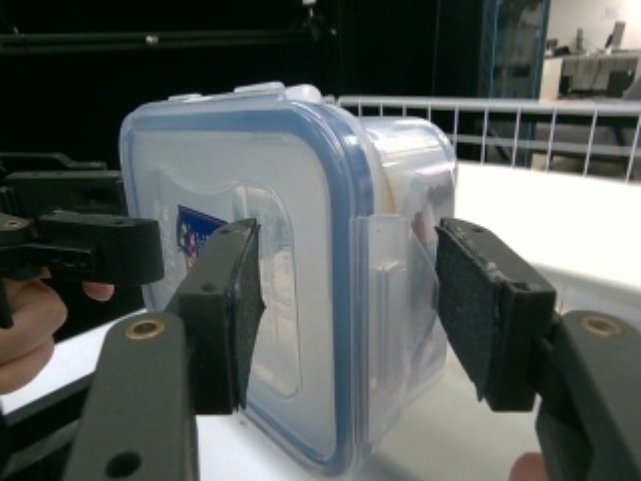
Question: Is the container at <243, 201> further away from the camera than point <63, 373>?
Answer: No

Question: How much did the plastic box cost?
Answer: Can't tell from the photo.

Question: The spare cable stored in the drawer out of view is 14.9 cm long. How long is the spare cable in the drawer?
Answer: 14.9 cm

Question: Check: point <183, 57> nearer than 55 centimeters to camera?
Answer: No

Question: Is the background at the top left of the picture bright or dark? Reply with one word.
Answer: Dark

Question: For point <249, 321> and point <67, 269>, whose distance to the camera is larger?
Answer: point <67, 269>

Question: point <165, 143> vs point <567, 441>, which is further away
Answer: point <165, 143>

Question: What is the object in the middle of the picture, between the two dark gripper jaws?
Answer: It is a clear plastic food storage box with a blue seal around its lid.

